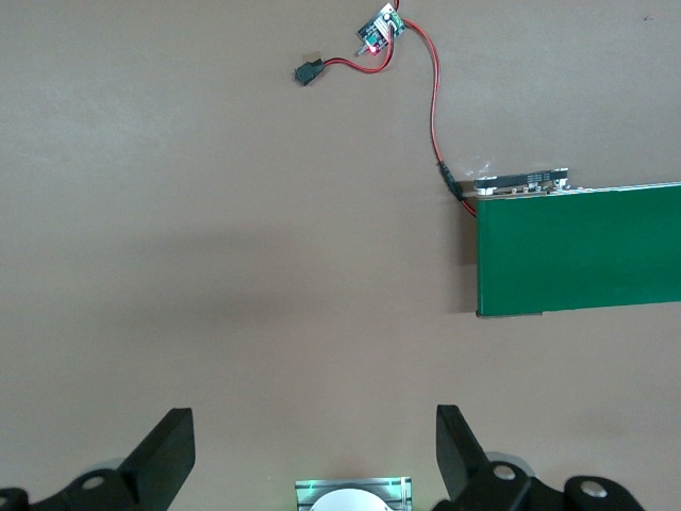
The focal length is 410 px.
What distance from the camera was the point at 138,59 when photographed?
0.525 metres

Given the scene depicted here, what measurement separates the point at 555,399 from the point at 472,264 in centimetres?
26.2

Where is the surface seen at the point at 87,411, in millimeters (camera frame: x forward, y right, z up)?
(665, -417, -246)

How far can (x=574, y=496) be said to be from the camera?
9.5 centimetres

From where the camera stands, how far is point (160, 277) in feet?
1.973

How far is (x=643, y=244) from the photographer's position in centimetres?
49.6

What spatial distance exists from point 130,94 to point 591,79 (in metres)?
0.593

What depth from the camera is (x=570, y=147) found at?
53.8 cm

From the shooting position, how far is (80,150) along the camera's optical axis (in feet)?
1.827

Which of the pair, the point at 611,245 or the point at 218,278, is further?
the point at 218,278

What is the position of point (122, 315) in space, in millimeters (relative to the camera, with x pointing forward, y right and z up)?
(619, -334, -84)

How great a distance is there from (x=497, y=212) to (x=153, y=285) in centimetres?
48.7

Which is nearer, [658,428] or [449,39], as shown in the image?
[449,39]

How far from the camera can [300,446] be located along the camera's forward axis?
67.2 centimetres

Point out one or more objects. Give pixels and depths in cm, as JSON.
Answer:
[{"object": "long dark-green conveyor belt", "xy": [579, 251], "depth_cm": 50.2}, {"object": "small circuit board", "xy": [380, 28], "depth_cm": 50.1}]

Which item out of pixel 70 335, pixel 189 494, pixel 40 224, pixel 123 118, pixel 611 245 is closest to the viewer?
pixel 611 245

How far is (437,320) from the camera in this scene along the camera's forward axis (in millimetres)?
607

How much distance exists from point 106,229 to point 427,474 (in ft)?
2.063
